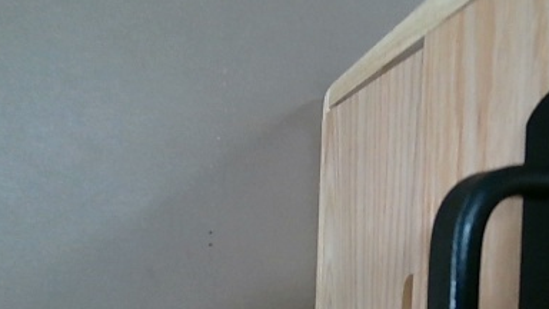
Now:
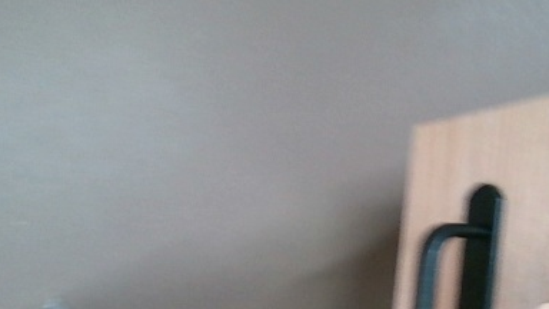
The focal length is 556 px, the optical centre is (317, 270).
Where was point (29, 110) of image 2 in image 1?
out of view
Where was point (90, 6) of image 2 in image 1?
out of view
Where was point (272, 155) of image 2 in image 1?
out of view
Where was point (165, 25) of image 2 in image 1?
out of view
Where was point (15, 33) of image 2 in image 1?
out of view
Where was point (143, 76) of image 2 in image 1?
out of view
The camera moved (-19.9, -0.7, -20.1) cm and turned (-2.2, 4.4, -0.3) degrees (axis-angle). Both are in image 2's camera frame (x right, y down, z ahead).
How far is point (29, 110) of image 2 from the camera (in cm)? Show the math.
In image 1: out of view, so can't triangulate
Depth by eye ≈ 41.2 cm
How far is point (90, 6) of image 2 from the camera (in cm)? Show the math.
In image 1: out of view, so can't triangulate
Depth by eye ≈ 41.8 cm
